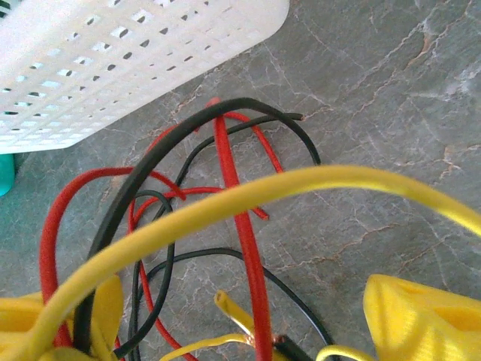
**Question:** left or right of the jaws: the teal basket at <7, 169>
Reply in plain English.
**Answer:** To center on the teal basket at <7, 169>, the arm must translate left.

**Question:** left or right of the jaws: the white basket at <83, 63>
Reply in plain English.
**Answer:** To center on the white basket at <83, 63>, the arm must translate left.

**Question:** find the forward offset of the teal basket at <7, 169> from the fingertips along the tool axis
Report lengths in inches. Reply in plain English.
**Answer:** In the pointing direction, the distance still to close between the jaws and the teal basket at <7, 169> is 6.4 in.

**Question:** how much further does the gripper need to advance to be level with the white basket at <83, 63>
Report lengths in inches. Reply in plain English.
**Answer:** Moving straight along its axis, the tool tip reaches the level of the white basket at <83, 63> after 1.9 in.

**Question:** Determine, in the wrist camera frame, whether the TCP must shift up or down to point straight at the white basket at <83, 63>. Reply in plain English.
**Answer:** In the camera picture, the jaws need to travel toward the white basket at <83, 63> by going up.

